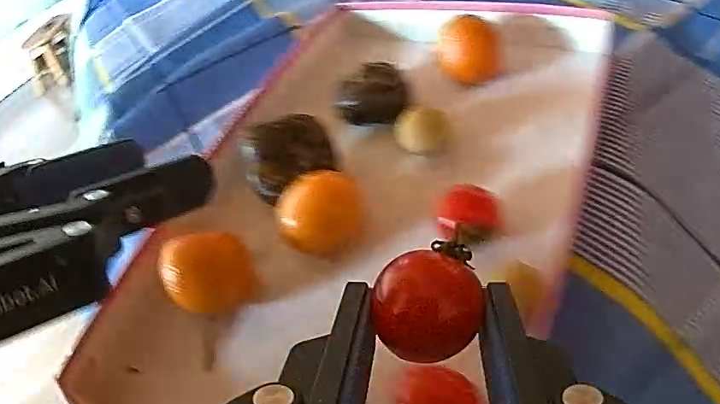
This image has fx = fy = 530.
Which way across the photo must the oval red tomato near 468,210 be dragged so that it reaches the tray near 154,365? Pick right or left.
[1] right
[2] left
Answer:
[2] left
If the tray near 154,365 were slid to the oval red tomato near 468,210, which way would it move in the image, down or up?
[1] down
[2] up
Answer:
[2] up
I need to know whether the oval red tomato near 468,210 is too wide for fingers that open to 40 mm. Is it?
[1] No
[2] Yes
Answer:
[1] No
